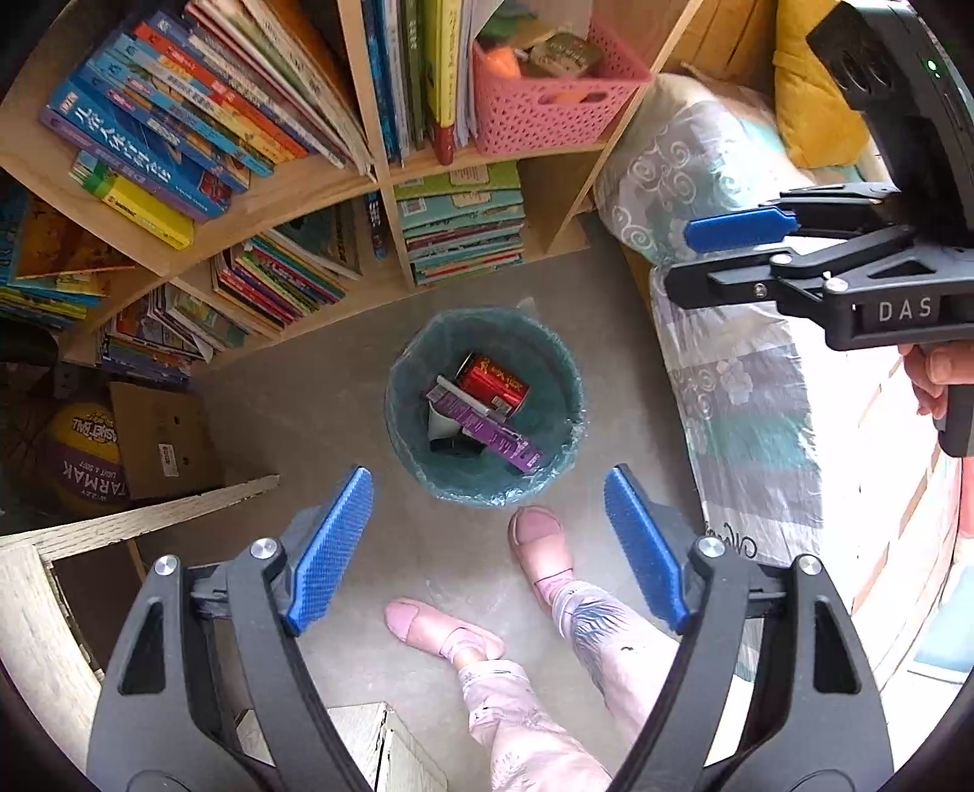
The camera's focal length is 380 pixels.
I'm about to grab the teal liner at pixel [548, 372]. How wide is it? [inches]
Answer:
Close to 9.6 in.
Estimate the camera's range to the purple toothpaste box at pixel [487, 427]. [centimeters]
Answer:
Roughly 54.8 cm.
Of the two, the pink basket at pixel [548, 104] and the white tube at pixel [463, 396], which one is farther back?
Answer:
The white tube, it's more distant.
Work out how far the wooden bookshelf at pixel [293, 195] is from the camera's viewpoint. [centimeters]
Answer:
34.1 cm or so.
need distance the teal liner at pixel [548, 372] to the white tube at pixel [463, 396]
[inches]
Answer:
It's about 5.7 in.
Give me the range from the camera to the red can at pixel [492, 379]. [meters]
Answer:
It's roughly 0.578 m from the lens.
